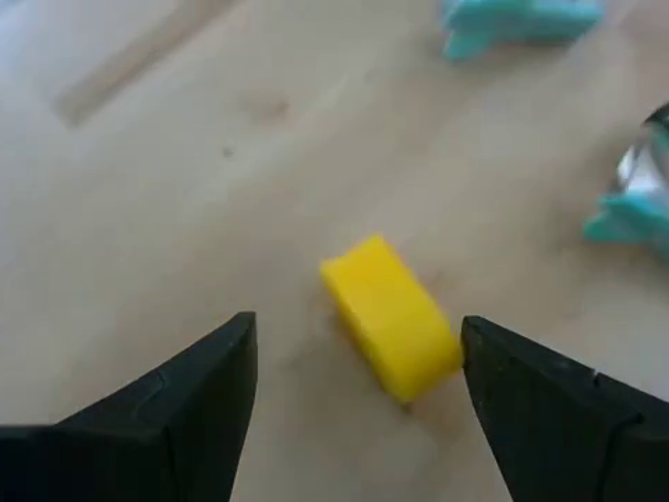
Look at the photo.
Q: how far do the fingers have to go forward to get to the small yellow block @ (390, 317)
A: 0.7 in
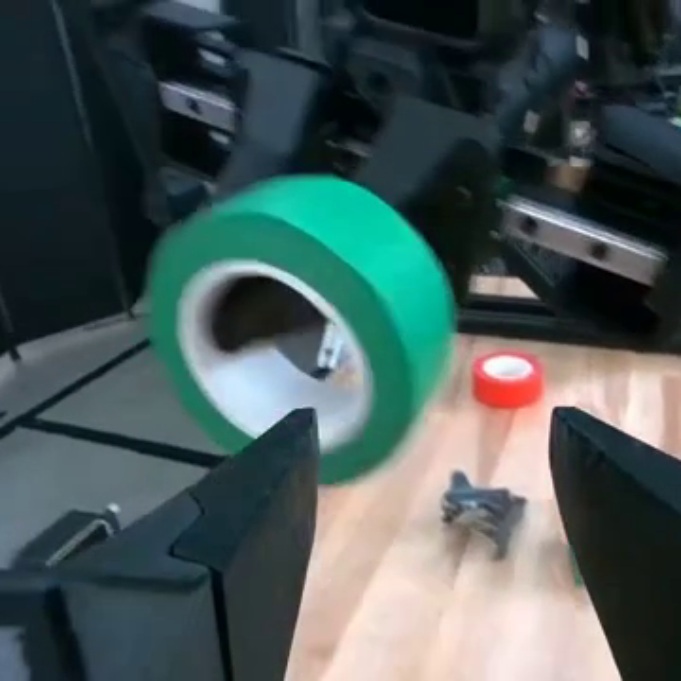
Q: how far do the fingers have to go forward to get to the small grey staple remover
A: 9.2 in
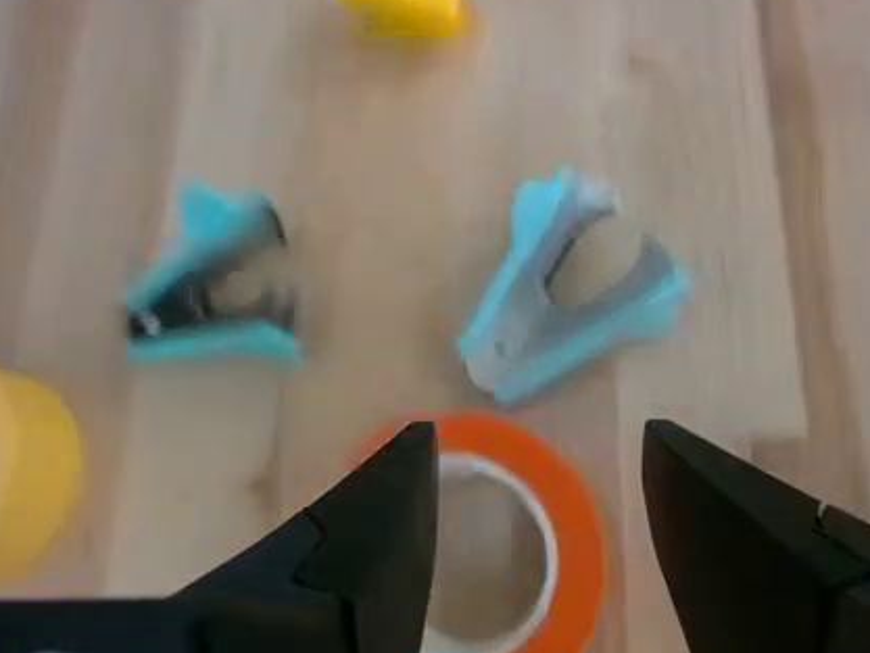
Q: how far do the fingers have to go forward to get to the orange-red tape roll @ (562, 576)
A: 1.0 in
